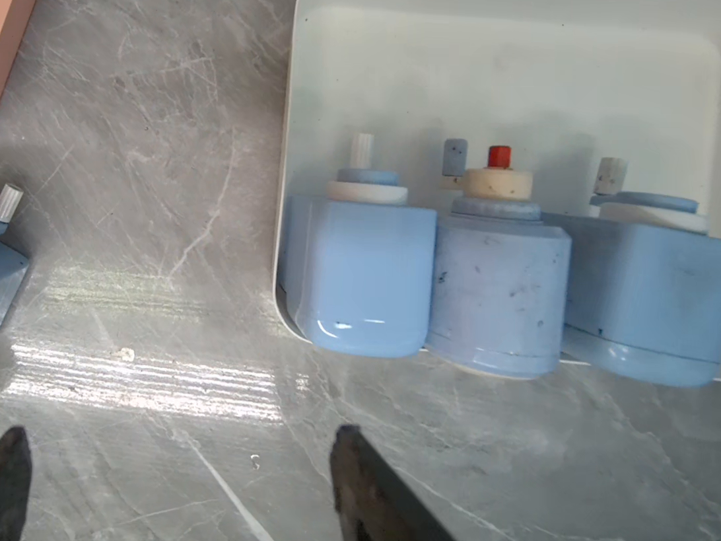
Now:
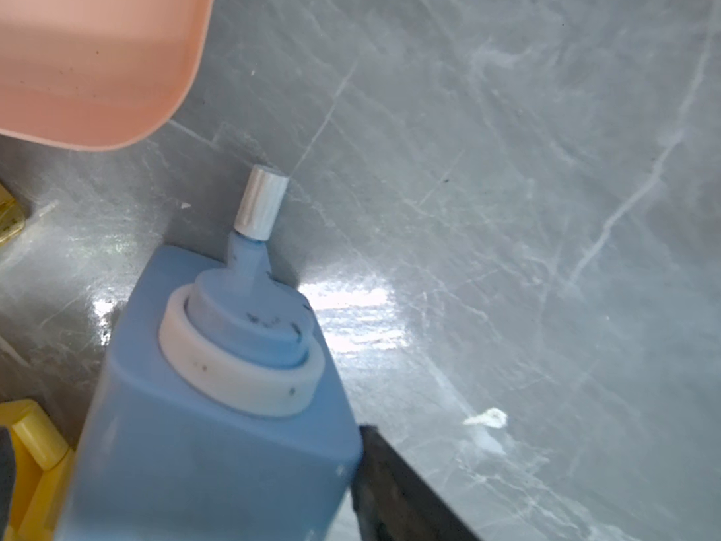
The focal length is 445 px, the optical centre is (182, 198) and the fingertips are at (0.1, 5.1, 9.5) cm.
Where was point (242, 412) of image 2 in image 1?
out of view
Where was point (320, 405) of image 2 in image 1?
out of view
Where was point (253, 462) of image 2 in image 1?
out of view
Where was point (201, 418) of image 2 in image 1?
out of view
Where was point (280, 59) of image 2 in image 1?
[37, 134]
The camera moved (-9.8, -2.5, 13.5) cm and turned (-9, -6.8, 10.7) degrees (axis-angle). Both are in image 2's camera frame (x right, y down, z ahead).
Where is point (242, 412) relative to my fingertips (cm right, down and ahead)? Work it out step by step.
Match in image 1: out of view, so can't triangulate
Estimated depth ≈ 8.2 cm
Right of the camera ≈ 1.1 cm
Down from the camera ≈ 3.7 cm
Offset = (right, down, depth) - fingertips = (1.1, 3.7, 8.2) - (0.1, 5.1, 9.5) = (1.0, -1.4, -1.3) cm
Between the fingers? no
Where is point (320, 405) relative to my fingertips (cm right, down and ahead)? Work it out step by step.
Match in image 1: out of view, so can't triangulate
Estimated depth ≈ 9.2 cm
Right of the camera ≈ 2.8 cm
Down from the camera ≈ 4.0 cm
Offset = (right, down, depth) - fingertips = (2.8, 4.0, 9.2) - (0.1, 5.1, 9.5) = (2.7, -1.1, -0.3) cm
Between the fingers? maybe
